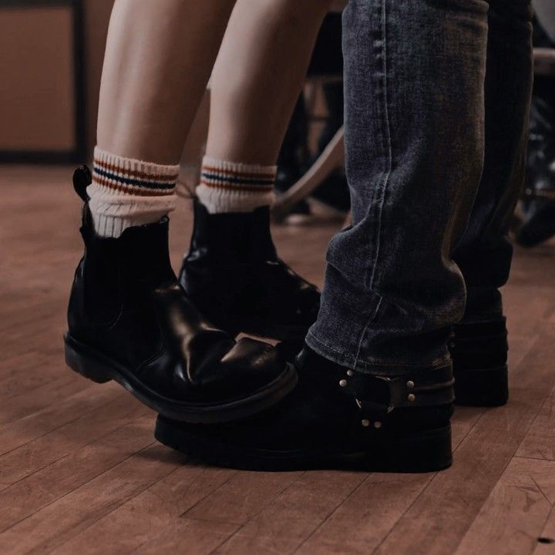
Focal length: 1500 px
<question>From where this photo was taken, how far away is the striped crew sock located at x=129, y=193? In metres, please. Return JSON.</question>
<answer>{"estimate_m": 1.55}</answer>
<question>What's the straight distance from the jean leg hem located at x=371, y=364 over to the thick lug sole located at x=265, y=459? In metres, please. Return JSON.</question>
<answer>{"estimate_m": 0.15}</answer>
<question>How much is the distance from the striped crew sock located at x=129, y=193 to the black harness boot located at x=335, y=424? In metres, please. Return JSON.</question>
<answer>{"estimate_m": 0.32}</answer>
